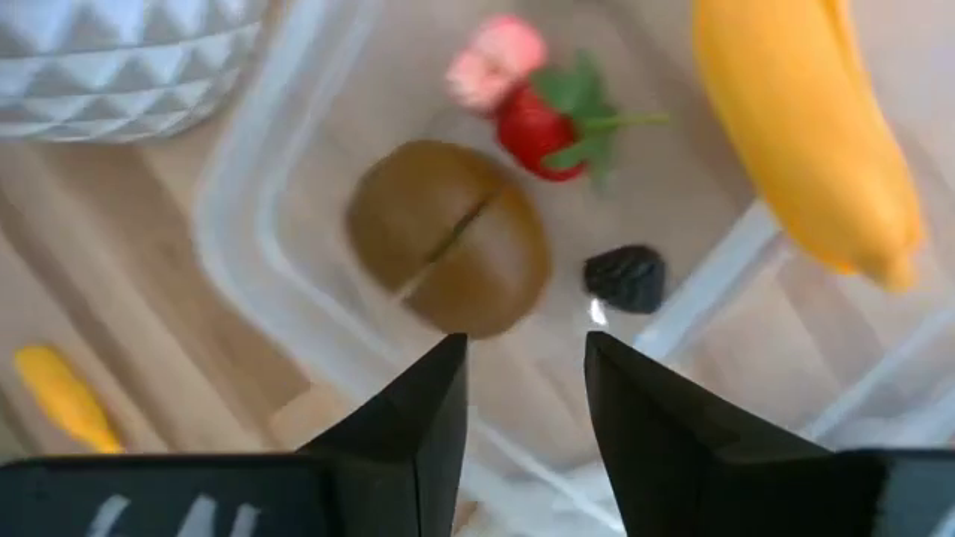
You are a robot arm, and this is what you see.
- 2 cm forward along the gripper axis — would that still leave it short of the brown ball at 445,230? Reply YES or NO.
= YES
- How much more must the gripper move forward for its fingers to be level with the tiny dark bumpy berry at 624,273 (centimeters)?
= 4.9
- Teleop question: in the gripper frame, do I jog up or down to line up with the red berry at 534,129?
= up
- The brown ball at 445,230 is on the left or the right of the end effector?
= left
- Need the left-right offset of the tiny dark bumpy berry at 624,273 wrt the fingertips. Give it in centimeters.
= right: 3.3
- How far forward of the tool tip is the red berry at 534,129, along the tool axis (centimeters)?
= 4.8
